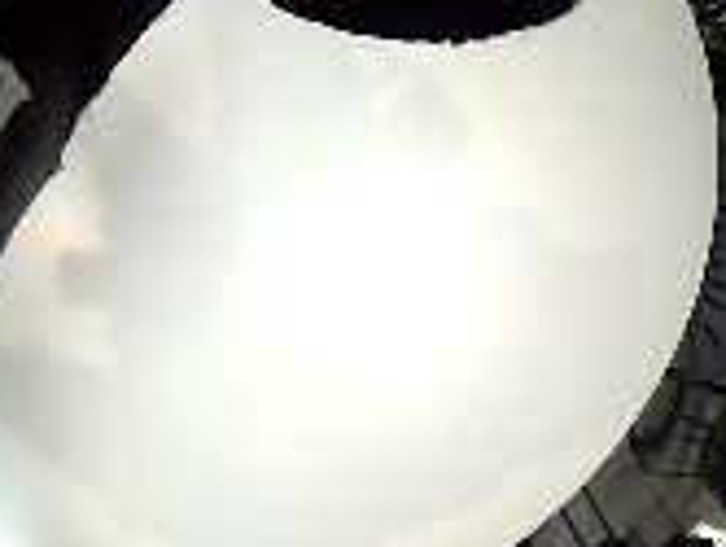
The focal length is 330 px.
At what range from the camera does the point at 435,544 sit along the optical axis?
9.7 centimetres

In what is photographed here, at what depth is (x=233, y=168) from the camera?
69mm

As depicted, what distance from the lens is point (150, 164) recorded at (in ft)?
0.21

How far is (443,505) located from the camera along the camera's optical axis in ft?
0.31

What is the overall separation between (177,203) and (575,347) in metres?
0.13

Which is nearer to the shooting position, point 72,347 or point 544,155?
point 72,347

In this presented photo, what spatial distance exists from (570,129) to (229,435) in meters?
0.14

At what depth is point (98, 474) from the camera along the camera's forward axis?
61 mm

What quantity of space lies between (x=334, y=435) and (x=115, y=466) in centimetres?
6.0

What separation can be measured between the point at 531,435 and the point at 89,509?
0.14 meters

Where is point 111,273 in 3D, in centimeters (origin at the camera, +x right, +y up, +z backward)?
(-5.7, 0.1, -6.2)

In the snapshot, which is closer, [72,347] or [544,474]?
[72,347]

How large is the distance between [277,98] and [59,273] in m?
0.07

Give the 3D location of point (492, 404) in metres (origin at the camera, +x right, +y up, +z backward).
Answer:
(0.041, -0.040, -0.096)

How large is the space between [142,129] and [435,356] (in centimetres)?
9.4

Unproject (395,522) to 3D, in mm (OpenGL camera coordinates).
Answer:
(13, -79, -89)

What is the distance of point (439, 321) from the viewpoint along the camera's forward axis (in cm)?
8.7

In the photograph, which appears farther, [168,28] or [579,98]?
[579,98]

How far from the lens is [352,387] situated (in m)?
0.08

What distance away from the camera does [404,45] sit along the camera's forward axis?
79mm

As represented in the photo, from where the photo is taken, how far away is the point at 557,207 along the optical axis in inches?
3.86
